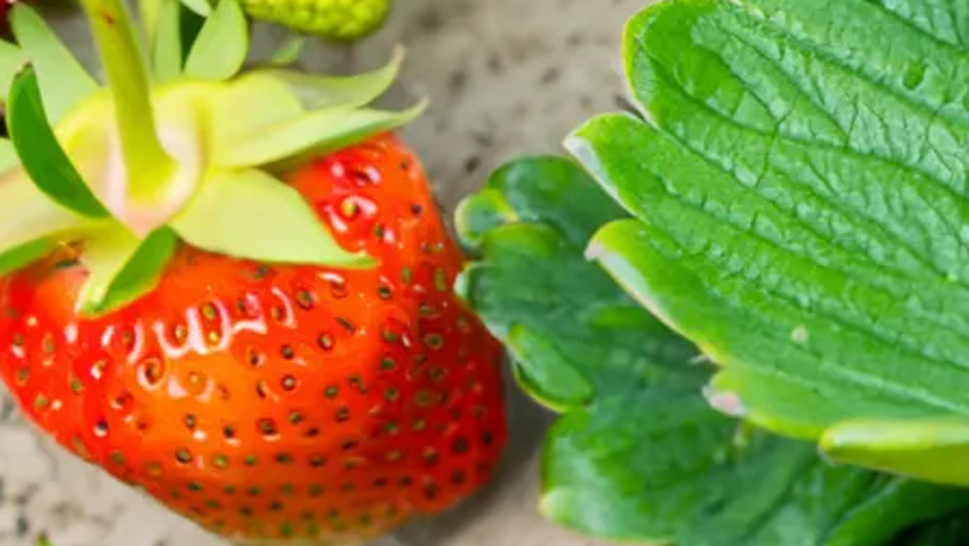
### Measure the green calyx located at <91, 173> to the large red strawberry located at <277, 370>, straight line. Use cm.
Straight line: 1.9 cm.

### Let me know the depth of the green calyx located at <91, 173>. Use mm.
That's 217 mm.

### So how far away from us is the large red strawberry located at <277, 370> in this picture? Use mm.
About 214 mm from the camera.

